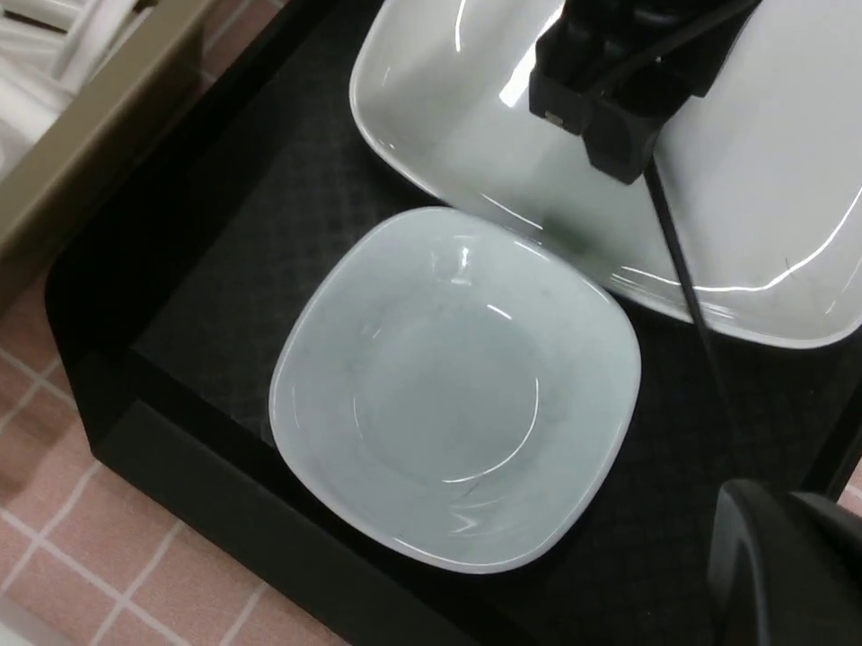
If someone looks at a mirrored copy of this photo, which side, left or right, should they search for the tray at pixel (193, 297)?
right
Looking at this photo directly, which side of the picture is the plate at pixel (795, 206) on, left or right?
right
